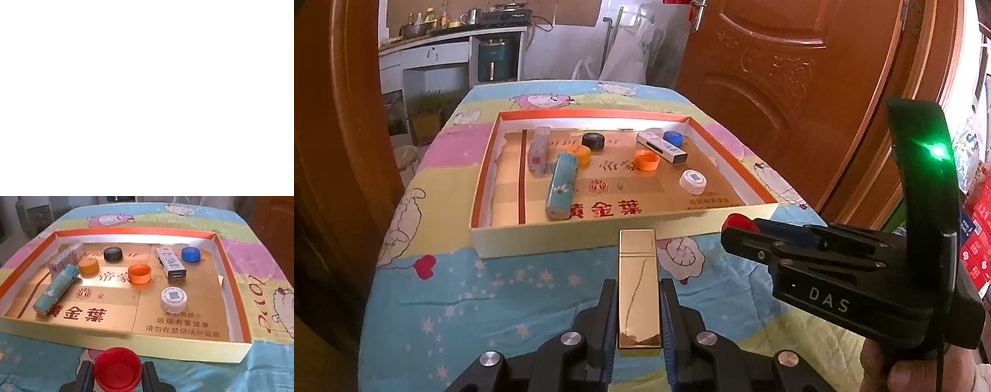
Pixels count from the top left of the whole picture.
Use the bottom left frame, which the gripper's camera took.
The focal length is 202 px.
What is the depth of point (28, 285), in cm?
27.9
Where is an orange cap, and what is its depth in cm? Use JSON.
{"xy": [139, 274], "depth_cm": 25.7}
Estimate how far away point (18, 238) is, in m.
2.280
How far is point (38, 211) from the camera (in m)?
1.746
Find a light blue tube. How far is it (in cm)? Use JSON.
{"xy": [56, 294], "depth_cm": 24.1}
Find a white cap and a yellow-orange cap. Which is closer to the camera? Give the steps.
White cap: pixel (174, 298), depth ~ 21.0 cm
Yellow-orange cap: pixel (89, 265), depth ~ 27.3 cm
Compare the depths: 21.0 < 27.3
Answer: white cap
